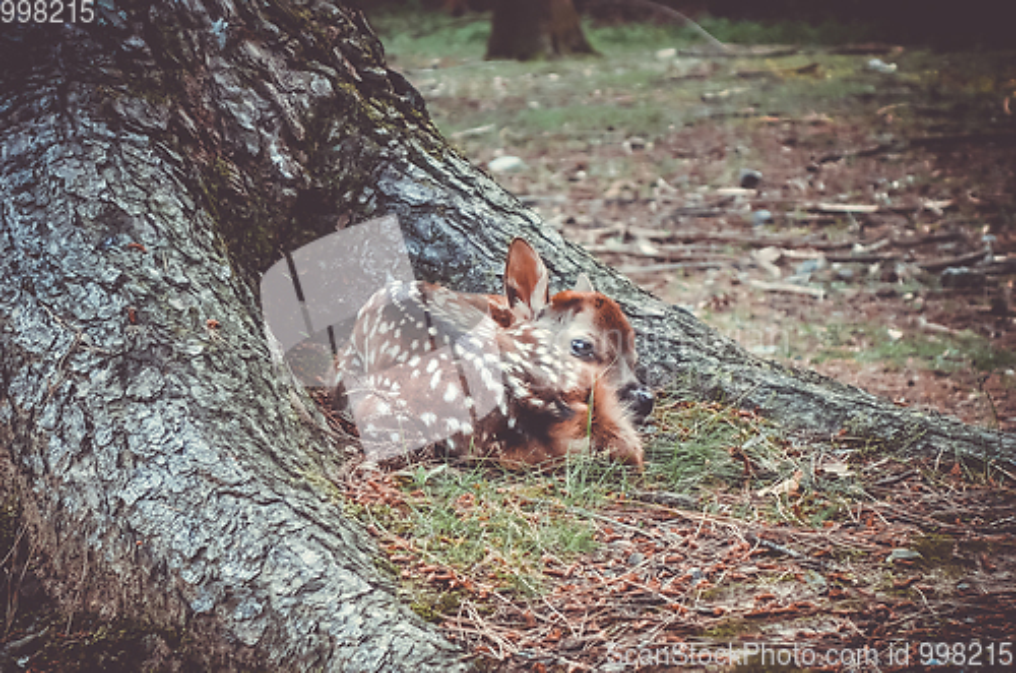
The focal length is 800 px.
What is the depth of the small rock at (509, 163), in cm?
793.8
